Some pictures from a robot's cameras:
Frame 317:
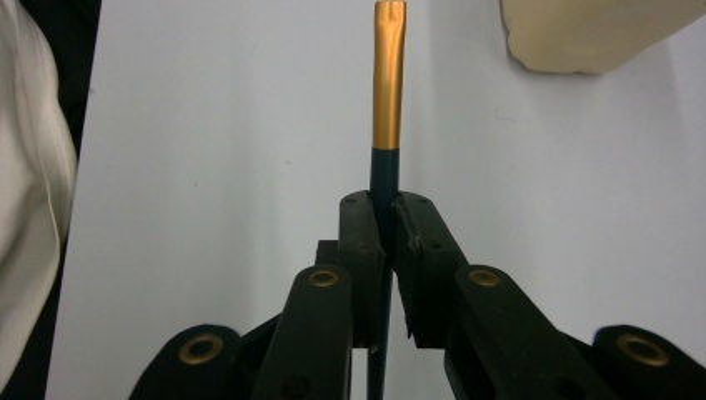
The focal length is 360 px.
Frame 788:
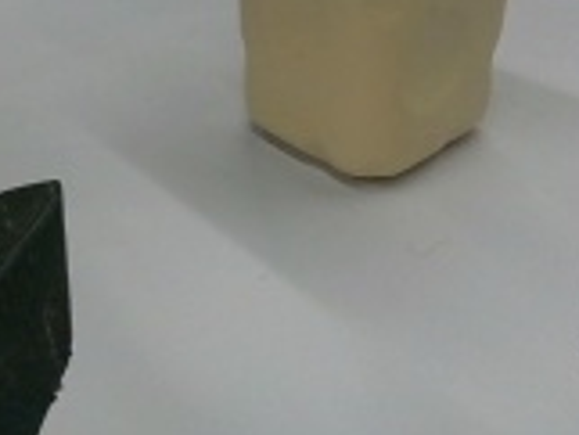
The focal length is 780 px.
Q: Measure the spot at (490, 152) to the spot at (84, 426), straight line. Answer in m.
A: 0.189 m
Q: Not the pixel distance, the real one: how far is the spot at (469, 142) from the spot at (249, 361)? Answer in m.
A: 0.145 m
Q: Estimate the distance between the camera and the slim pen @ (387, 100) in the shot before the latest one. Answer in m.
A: 0.075 m
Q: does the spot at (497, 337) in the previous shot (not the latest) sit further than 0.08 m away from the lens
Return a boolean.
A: False
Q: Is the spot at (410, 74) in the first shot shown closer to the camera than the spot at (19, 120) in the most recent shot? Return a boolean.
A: True
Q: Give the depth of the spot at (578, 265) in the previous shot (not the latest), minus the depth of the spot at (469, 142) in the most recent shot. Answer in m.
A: -0.104 m
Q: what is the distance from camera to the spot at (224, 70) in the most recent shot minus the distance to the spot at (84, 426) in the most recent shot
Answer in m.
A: 0.165 m
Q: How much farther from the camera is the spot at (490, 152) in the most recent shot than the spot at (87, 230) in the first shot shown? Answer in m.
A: 0.128 m
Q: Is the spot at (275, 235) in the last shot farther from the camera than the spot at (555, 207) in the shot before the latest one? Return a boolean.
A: True
